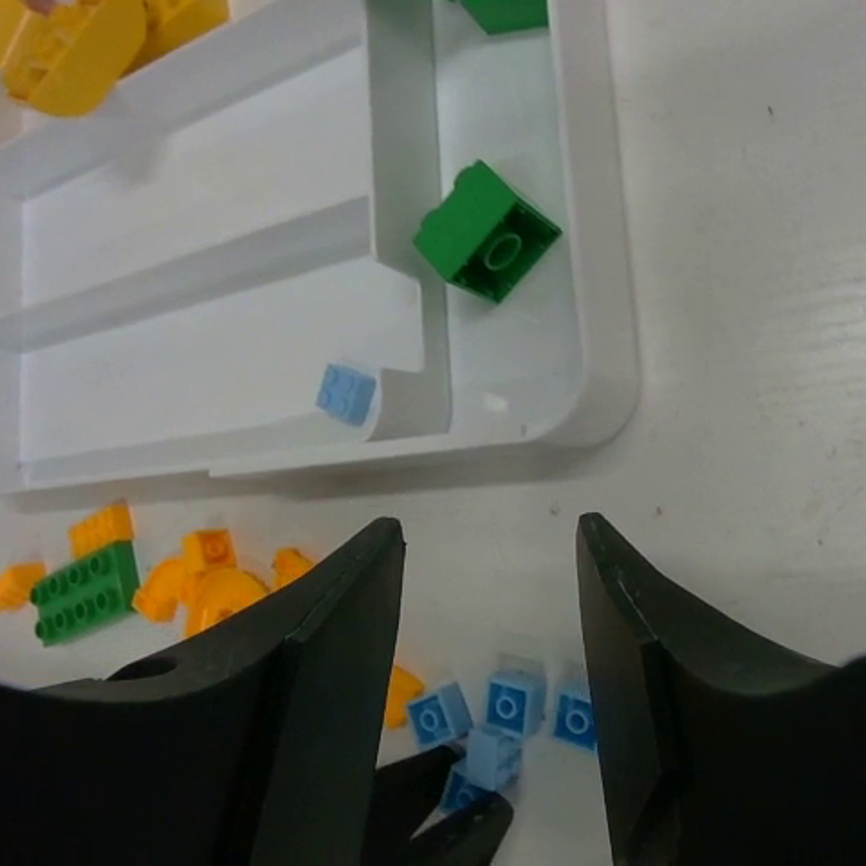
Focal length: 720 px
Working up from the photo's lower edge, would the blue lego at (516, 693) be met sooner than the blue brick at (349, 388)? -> Yes
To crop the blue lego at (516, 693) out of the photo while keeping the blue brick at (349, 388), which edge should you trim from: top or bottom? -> Bottom
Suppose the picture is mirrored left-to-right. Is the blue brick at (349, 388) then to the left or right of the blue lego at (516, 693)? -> Right
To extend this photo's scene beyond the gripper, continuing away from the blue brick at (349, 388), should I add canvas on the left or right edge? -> Right
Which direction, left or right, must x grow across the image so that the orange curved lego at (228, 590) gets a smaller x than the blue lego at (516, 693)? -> Right
